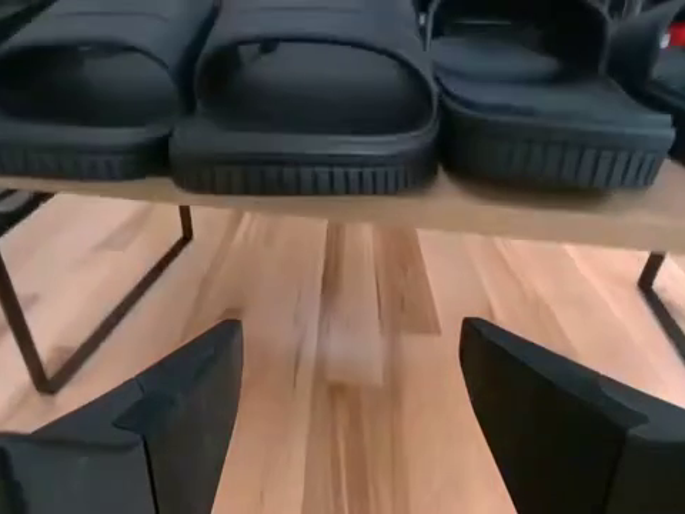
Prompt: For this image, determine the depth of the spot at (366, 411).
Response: The spot at (366, 411) is at a depth of 27.5 cm.

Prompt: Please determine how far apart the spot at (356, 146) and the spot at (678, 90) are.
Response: The real-world distance between the spot at (356, 146) and the spot at (678, 90) is approximately 15.1 cm.

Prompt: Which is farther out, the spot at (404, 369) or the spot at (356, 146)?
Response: As for the spot at (404, 369) and the spot at (356, 146), the farther away is the spot at (404, 369).

